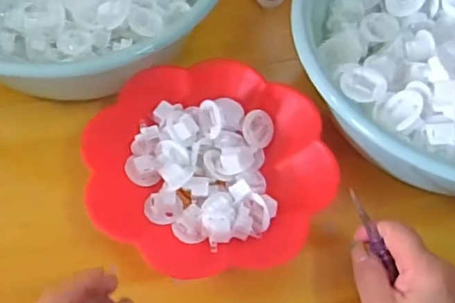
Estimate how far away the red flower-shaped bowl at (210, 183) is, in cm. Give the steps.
Opposite edges: (84, 165), (339, 167)
Physical size ≈ 21.7 cm
Apparent size = √((339 − 84)² + (167 − 165)²) = 255 px
Focal length ≈ 530 px
Distance = focal length × physical size / apparent size = 530 × 21.7 / 255 = 45.1 cm
